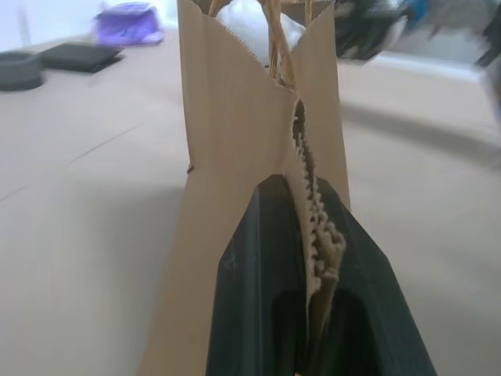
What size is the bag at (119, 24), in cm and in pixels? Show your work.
Real size ≈ 11.8 cm
Edges: (95, 26), (159, 22)
Size in the image = √((159 - 95)² + (26 - 22)²) = 64 px
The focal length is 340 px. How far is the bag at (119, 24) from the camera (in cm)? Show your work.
Distance from the camera = focal length × real size / size in the image = 340 × 11.8 / 64 = 62.7 cm
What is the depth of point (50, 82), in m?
0.464
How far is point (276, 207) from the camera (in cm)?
7.3
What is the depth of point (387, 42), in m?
0.311
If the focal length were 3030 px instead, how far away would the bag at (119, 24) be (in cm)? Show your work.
Distance from the camera = focal length × real size / size in the image = 3030 × 11.8 / 64 = 558.7 cm
